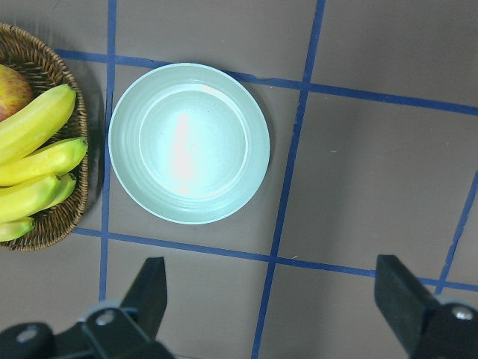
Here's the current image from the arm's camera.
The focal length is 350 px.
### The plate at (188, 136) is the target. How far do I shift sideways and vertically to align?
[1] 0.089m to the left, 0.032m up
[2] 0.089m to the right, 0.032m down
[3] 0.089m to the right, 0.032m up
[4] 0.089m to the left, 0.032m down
[1]

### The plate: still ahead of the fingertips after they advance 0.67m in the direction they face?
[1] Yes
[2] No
[2]

